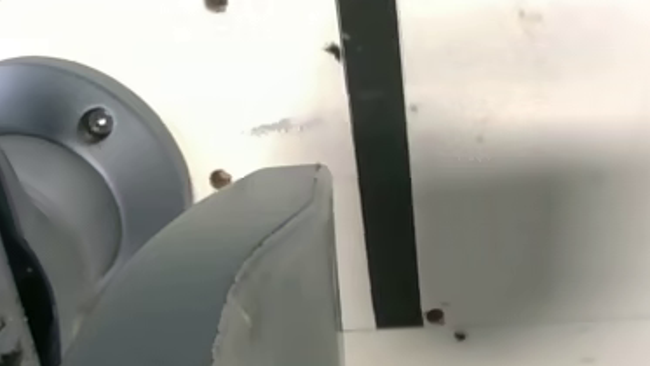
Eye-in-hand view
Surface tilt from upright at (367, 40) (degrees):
89
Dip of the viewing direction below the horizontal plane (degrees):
66
